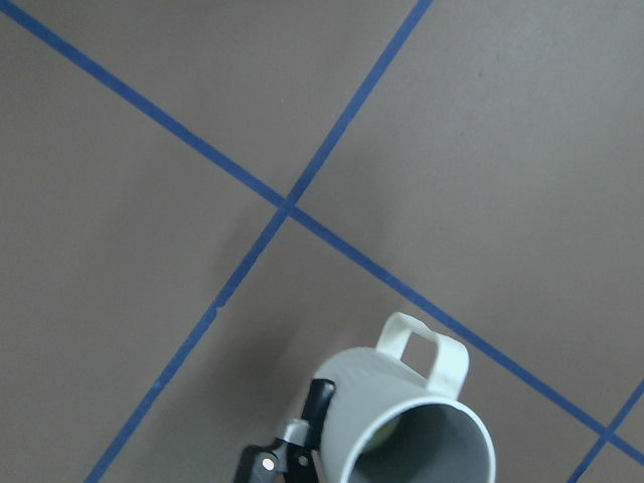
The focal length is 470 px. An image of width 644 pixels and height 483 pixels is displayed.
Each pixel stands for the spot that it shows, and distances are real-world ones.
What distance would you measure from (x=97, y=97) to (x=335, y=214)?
210 mm

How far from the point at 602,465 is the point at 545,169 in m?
0.31

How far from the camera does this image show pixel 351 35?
0.39 metres

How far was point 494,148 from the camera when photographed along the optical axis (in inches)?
16.39

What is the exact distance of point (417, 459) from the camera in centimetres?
27.2

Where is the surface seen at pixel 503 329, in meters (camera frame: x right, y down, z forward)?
(0.170, 0.080, 0.440)

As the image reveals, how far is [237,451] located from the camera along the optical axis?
16.39 inches

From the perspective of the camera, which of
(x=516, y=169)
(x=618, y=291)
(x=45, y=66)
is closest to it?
(x=45, y=66)

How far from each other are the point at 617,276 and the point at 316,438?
0.36 meters

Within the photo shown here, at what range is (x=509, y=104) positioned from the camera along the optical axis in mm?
413

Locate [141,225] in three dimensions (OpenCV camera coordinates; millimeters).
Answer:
(-147, -15, 380)

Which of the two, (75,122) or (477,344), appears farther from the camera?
(477,344)

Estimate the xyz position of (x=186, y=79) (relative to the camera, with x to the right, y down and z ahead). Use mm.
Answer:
(-108, -130, 371)

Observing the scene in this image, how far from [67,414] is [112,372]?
1.98 inches

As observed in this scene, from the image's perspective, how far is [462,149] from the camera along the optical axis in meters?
0.41

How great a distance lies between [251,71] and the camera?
37.8cm

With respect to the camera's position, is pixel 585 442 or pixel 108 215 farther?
pixel 585 442

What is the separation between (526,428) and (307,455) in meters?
0.31

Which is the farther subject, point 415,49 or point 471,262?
point 471,262

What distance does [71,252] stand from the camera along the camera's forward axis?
0.37m

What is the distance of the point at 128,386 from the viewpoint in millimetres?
394

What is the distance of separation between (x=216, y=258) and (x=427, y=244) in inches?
7.26

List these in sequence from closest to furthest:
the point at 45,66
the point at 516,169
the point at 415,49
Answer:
the point at 45,66 < the point at 415,49 < the point at 516,169
